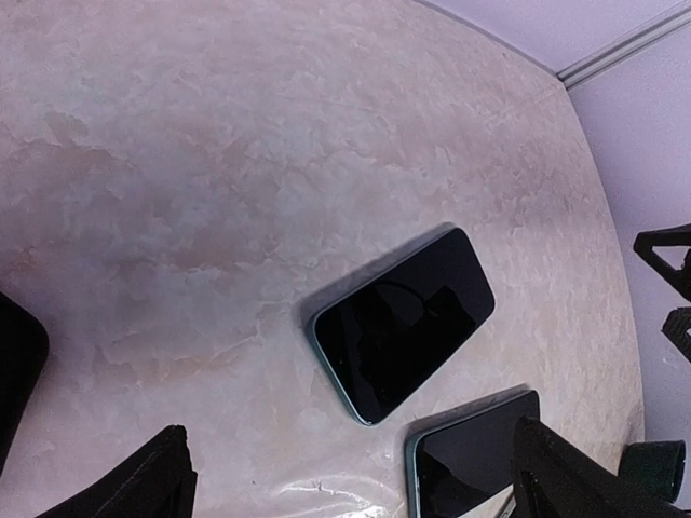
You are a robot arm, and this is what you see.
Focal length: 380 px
As seen in the photo, which lies farther from the camera: pixel (69, 83) or pixel (397, 119)? Reply in plain English. Probably pixel (397, 119).
6 inches — is pixel (385, 428) closer than that to the camera? Answer yes or no. no
Farther one, pixel (646, 132) or pixel (26, 241)? Reply in plain English. Pixel (646, 132) is deeper.
i need the depth for pixel (299, 217)
[inches] Reply in plain English. Close to 8 inches.
Find the depth of pixel (207, 491). [inches] Reply in plain English. Roughly 6 inches from the viewpoint.
how far is it pixel (26, 241) to pixel (646, 132)
[inches] Reply in plain English. ~31 inches
